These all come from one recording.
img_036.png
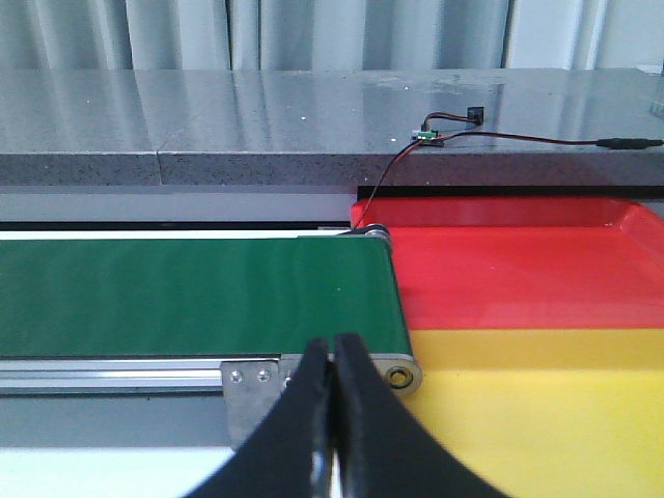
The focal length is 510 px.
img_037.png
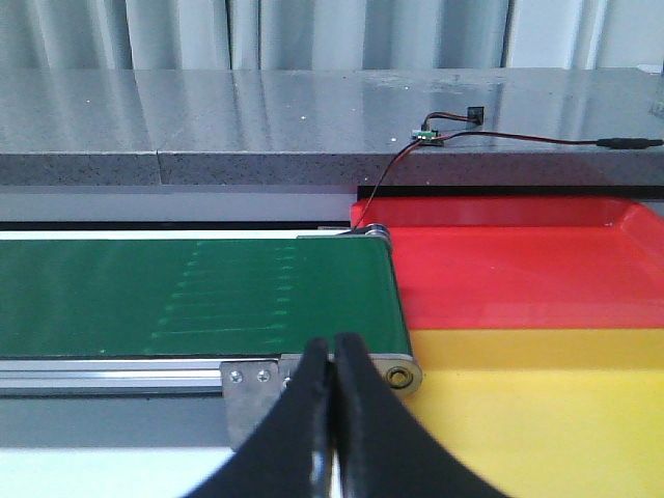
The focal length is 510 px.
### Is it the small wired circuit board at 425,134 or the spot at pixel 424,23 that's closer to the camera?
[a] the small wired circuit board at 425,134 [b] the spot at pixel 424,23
[a]

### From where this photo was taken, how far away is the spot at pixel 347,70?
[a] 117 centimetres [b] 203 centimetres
[a]

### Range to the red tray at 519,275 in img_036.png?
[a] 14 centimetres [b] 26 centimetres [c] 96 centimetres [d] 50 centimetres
[d]

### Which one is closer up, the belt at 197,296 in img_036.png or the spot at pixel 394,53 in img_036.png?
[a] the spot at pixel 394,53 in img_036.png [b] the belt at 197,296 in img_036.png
[b]

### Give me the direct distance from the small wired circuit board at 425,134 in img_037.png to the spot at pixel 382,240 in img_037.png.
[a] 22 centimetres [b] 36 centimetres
[a]

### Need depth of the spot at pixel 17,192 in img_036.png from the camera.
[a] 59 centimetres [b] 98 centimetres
[a]

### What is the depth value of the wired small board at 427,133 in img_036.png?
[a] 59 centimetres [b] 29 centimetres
[a]

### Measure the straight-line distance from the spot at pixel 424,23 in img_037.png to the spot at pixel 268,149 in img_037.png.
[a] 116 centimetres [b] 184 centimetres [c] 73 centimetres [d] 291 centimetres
[c]

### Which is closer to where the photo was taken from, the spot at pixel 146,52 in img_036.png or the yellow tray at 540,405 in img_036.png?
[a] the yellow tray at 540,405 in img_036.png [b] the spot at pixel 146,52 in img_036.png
[a]

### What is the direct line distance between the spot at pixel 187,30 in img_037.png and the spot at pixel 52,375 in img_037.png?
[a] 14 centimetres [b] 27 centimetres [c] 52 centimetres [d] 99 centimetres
[d]

